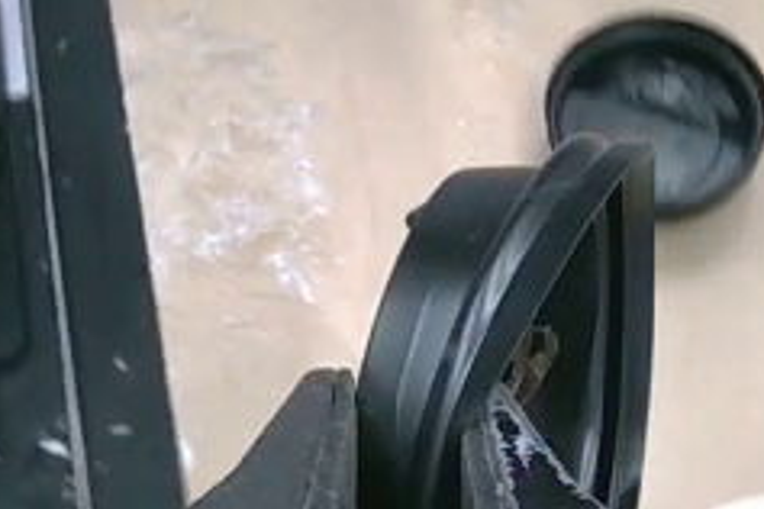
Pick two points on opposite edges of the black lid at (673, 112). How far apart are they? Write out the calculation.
Real size ≈ 9.1 cm
Endpoints: (574, 46), (753, 166)
Size in pixels = √((753 - 574)² + (166 - 46)²) = 216 px
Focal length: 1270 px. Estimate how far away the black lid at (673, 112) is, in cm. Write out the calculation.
Depth = focal length · real size / size in pixels = 1270 · 9.1 / 216 = 53.5 cm
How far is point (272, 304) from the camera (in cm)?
52.1
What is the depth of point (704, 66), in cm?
53.9
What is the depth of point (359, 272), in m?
0.527
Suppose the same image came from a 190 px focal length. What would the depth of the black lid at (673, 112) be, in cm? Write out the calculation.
Depth = focal length · real size / size in pixels = 190 · 9.1 / 216 = 8.0 cm
